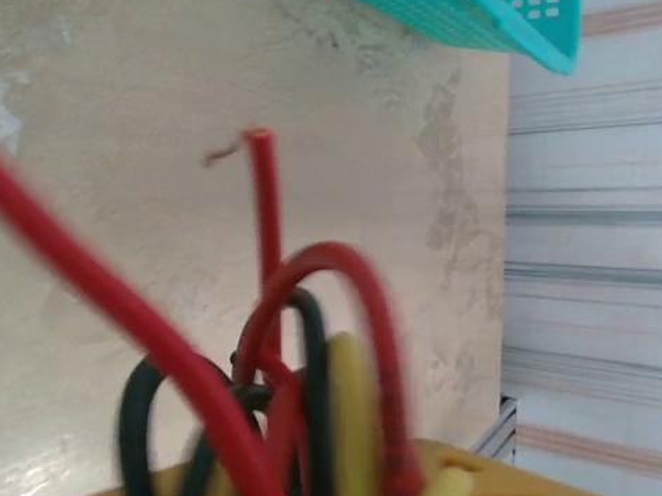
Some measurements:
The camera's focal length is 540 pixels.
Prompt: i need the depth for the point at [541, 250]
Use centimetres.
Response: 70.4

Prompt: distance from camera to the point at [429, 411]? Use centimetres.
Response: 49.9

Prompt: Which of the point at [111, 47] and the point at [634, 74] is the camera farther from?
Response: point at [634, 74]

